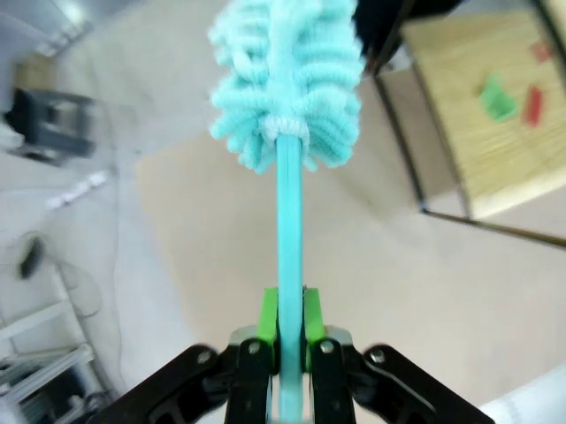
is the camera less than 80 cm away from point (87,24)
Reply YES or NO.
=> NO
Between point (221,282) and the handle at pixel (289,213), which is further from where the shot was taken?
=> point (221,282)
Point (99,16) is how far from the camera (cm)? Digits only.
=> 142.4
Could you work out the distance between the handle at pixel (289,213) and point (99,16) (cm)? Digits only.
=> 210.6
How far away from the viewer does point (165,82) sit (cm)? Digits only.
=> 139.4
Checking: how far is point (450,29) from my camera right now (cm)? Digits only.
=> 25.2
How far does point (409,200) lie from the point of view of this shot (cm)? Digits only.
=> 42.9
